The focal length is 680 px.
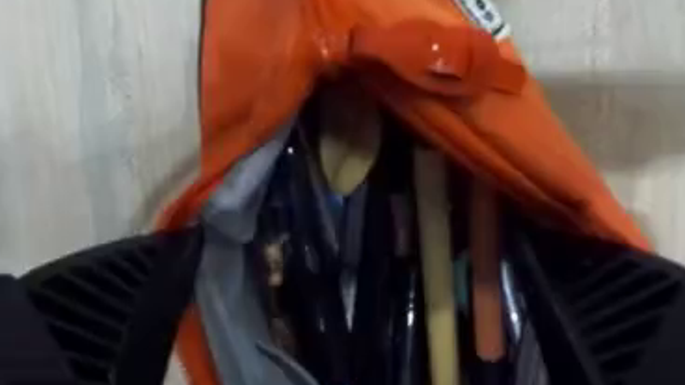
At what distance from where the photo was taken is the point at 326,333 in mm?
236

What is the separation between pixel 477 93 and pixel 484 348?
0.093 m

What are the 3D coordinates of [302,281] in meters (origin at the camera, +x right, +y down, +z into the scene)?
(-0.014, 0.031, 0.235)

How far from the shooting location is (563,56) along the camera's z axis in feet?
0.802

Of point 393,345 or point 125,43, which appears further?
point 125,43

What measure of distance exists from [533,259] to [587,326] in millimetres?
30

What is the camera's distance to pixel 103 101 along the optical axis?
27.2 centimetres

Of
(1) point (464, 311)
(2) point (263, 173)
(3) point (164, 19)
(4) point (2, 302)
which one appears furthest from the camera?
(3) point (164, 19)

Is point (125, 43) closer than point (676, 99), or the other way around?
point (676, 99)

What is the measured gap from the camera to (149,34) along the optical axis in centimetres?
26.4

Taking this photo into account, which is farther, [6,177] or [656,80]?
[6,177]

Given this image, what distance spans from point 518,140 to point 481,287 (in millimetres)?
63

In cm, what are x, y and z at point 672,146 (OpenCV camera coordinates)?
(12.0, -1.7, 24.5)

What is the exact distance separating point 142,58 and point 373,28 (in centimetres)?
11.7

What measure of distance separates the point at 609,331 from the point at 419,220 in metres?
0.097

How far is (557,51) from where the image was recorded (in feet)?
0.802

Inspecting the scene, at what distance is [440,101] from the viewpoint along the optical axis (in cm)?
18.5

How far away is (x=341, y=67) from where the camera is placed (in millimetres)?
194

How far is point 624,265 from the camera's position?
15.3 centimetres

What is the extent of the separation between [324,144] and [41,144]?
0.424 ft

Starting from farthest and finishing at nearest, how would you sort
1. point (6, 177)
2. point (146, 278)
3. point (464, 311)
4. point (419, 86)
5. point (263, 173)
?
point (6, 177) → point (464, 311) → point (263, 173) → point (419, 86) → point (146, 278)

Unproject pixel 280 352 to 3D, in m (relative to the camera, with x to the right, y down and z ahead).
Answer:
(-0.021, 0.055, 0.234)

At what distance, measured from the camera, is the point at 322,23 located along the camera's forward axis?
0.192m
